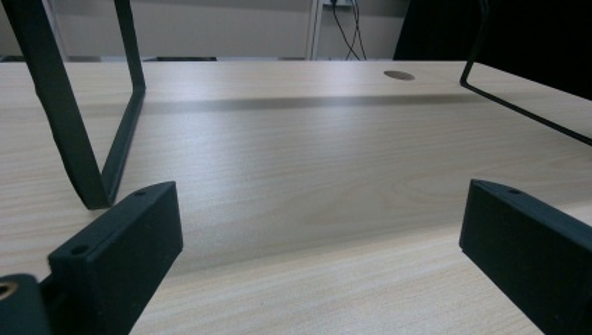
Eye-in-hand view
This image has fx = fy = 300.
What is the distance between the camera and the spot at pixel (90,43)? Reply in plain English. The image puts the spot at pixel (90,43) at a depth of 130 centimeters.
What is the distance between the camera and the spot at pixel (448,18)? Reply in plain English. The image puts the spot at pixel (448,18) at a depth of 126 centimeters.
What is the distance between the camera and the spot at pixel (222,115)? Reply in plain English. The image puts the spot at pixel (222,115) at a depth of 34 centimeters.
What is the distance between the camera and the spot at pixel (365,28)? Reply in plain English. The image puts the spot at pixel (365,28) at a depth of 163 centimeters.
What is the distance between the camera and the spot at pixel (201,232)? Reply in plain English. The image puts the spot at pixel (201,232) at a depth of 20 centimeters.
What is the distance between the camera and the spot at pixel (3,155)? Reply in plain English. The image puts the spot at pixel (3,155) at a depth of 24 centimeters.
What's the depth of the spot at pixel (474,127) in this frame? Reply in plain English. The spot at pixel (474,127) is at a depth of 39 centimeters.
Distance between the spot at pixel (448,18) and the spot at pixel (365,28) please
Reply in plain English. The Euclidean distance from the spot at pixel (448,18) to the spot at pixel (365,28) measures 47 centimeters.
